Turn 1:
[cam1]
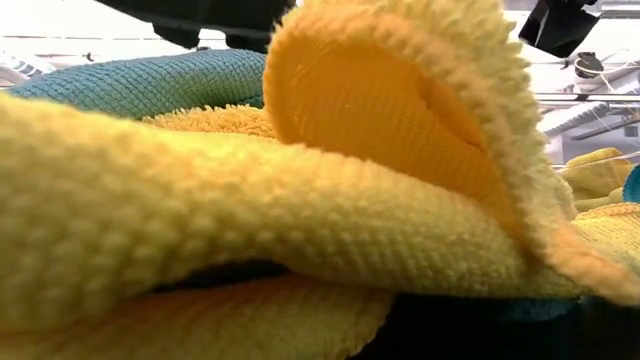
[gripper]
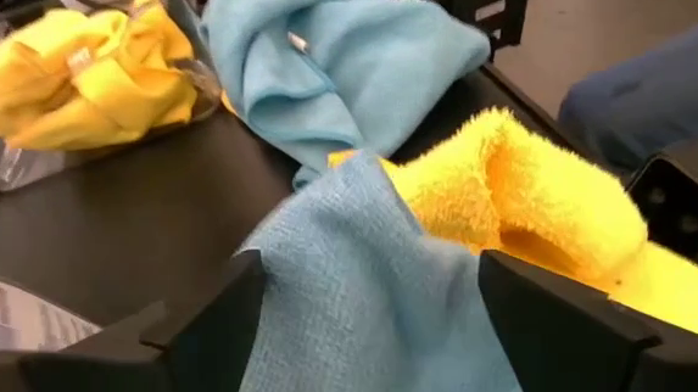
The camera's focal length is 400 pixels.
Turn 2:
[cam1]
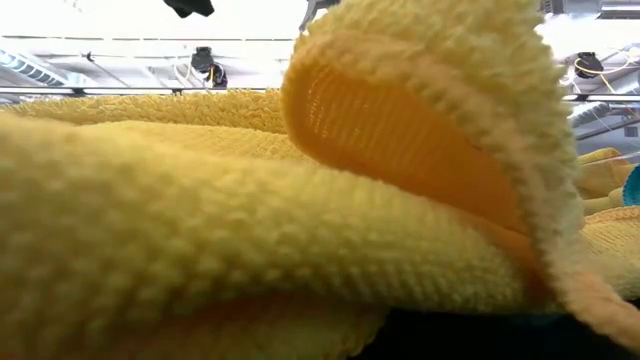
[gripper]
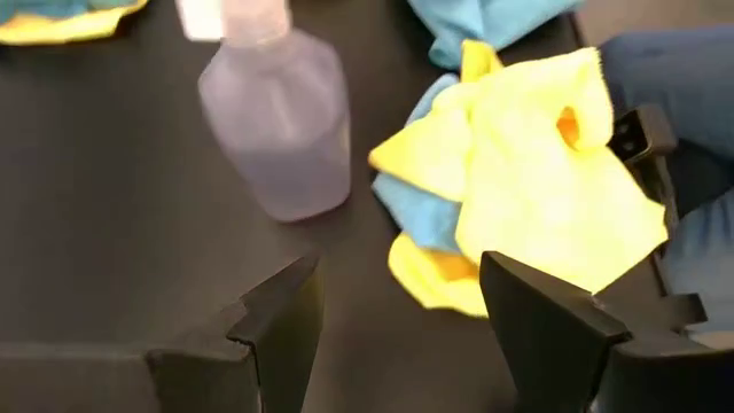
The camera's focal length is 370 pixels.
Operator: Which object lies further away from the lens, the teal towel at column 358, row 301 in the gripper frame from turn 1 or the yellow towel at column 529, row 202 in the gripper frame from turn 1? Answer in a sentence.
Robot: I think the yellow towel.
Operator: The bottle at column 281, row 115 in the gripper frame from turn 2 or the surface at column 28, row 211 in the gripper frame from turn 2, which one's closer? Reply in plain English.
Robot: The bottle at column 281, row 115 in the gripper frame from turn 2, it seems.
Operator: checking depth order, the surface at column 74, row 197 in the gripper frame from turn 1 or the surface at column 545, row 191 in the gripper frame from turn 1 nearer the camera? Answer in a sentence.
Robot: That would be the surface at column 545, row 191 in the gripper frame from turn 1.
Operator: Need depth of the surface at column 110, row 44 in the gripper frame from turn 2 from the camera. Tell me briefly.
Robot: 38.1 cm from the camera.
